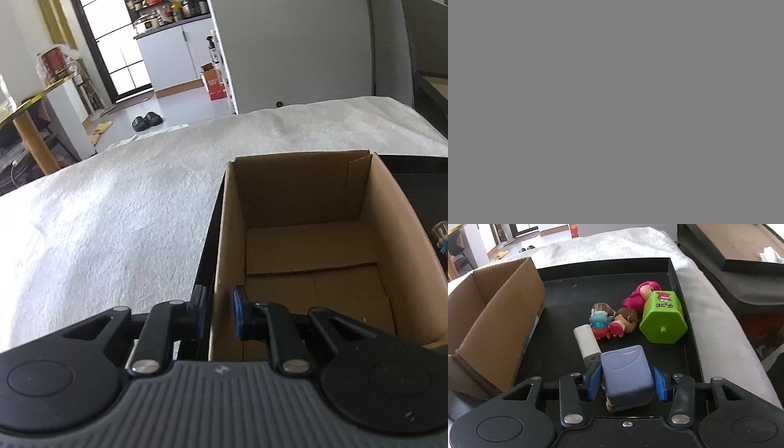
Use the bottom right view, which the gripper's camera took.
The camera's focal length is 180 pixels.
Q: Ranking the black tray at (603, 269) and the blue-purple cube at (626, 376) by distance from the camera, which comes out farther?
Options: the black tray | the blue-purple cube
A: the black tray
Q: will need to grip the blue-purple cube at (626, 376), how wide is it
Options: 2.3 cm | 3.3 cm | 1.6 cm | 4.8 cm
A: 3.3 cm
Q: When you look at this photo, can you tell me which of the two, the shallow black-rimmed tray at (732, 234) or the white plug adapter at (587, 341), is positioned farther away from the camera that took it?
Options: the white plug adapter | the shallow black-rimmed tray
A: the shallow black-rimmed tray
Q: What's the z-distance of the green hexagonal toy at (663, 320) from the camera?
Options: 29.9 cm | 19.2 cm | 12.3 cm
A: 19.2 cm
